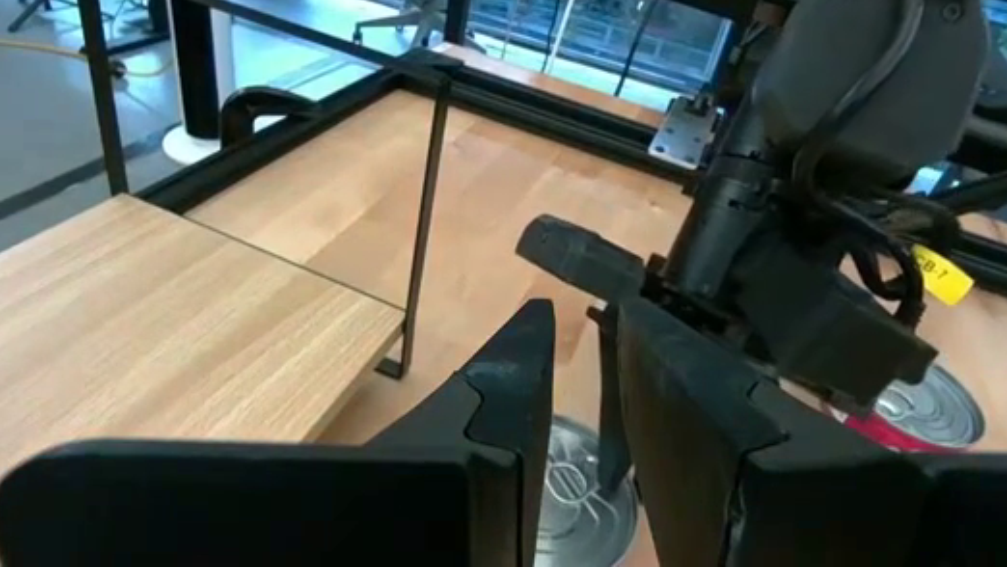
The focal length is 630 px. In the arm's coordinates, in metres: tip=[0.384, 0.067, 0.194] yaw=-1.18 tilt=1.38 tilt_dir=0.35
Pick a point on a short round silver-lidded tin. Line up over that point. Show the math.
Short round silver-lidded tin: at (587, 525)
Where the gripper would land: below the picture
Offset right in the picture: about 0.051 m
Offset up in the picture: about 0.077 m
Picture right, in the arm's axes = (cos(yaw), sin(yaw)) = (cos(-1.18), sin(-1.18)) = (0.381, -0.925)
Picture up, in the arm's axes = (-sin(yaw), cos(yaw)) = (0.925, 0.381)
Move = offset right * picture right + offset up * picture up = 0.051 * (0.381, -0.925) + 0.077 * (0.925, 0.381) = (0.091, -0.018) m
New position = tip + move = (0.384, 0.067) + (0.091, -0.018) = (0.475, 0.049) m
Distance to move = sqrt(0.091^2 + (-0.018)^2) = 0.093 m
Lined up to begin with (within 0.02 m)? 0.093 >= 0.02, so no
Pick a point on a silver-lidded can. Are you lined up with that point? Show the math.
Silver-lidded can: at (926, 419)
Where the gripper would land: below the picture
Offset right in the picture: about 0.263 m
Offset up in the picture: about 0.166 m
Picture right, in the arm's axes = (cos(yaw), sin(yaw)) = (cos(-1.18), sin(-1.18)) = (0.381, -0.925)
Picture up, in the arm's axes = (-sin(yaw), cos(yaw)) = (0.925, 0.381)
Move = offset right * picture right + offset up * picture up = 0.263 * (0.381, -0.925) + 0.166 * (0.925, 0.381) = (0.254, -0.180) m
New position = tip + move = (0.384, 0.067) + (0.254, -0.180) = (0.638, -0.113) m
Distance to move = sqrt(0.254^2 + (-0.180)^2) = 0.311 m
Lined up (within 0.02 m)? 0.311 >= 0.02, so no
